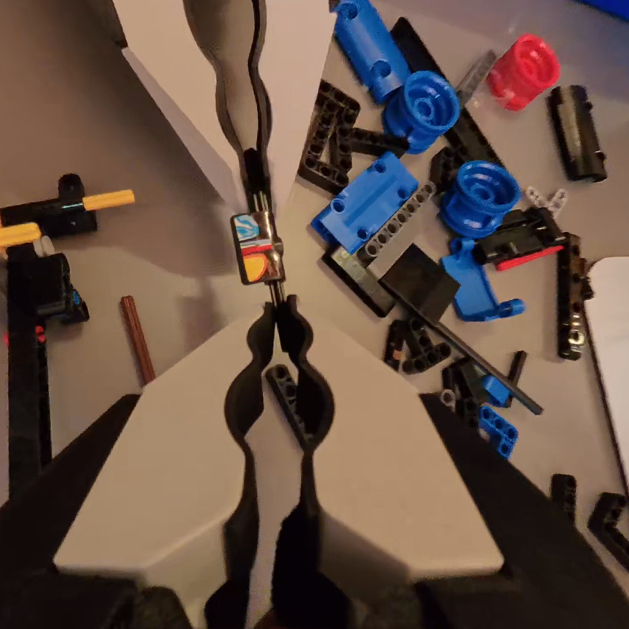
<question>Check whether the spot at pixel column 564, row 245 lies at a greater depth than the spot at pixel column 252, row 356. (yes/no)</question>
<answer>Yes.</answer>
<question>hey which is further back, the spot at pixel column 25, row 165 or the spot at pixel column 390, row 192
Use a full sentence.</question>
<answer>Seen from the camera, of the spot at pixel column 25, row 165 and the spot at pixel column 390, row 192 the further one is the spot at pixel column 390, row 192.</answer>
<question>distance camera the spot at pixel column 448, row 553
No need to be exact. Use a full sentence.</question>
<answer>Seen from the camera, the spot at pixel column 448, row 553 lies at a depth of 6 centimetres.</answer>
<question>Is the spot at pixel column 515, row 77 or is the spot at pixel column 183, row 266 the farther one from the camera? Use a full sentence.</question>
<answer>Measured from the camera, the farther of the spot at pixel column 515, row 77 and the spot at pixel column 183, row 266 is the spot at pixel column 515, row 77.</answer>
